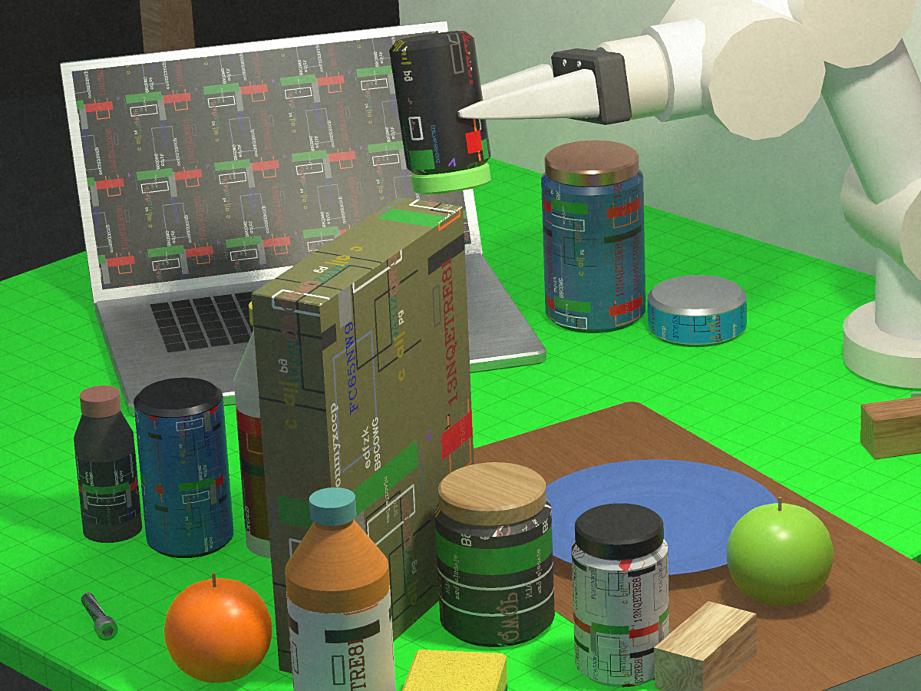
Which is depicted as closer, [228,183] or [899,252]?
[899,252]

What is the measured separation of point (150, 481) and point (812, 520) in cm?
49.0

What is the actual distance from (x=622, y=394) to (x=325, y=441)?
54.7cm

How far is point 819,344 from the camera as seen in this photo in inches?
101.52

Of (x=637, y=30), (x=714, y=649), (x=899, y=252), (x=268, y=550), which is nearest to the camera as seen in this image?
(x=714, y=649)

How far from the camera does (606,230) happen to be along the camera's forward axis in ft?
8.458

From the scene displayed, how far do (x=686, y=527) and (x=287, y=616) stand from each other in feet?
1.139

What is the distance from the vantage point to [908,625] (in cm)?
212.0

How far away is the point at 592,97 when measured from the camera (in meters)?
2.272

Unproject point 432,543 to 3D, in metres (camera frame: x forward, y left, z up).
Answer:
(2.158, 0.020, -0.141)

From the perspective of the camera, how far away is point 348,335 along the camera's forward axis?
2003 millimetres

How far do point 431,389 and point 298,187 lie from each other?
665mm

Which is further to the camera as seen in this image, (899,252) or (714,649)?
(899,252)

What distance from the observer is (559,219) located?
258.5 cm

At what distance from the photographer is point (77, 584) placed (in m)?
2.230

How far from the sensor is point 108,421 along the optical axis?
7.415 ft

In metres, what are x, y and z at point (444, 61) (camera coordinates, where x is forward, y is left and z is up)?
(2.267, 0.012, 0.212)
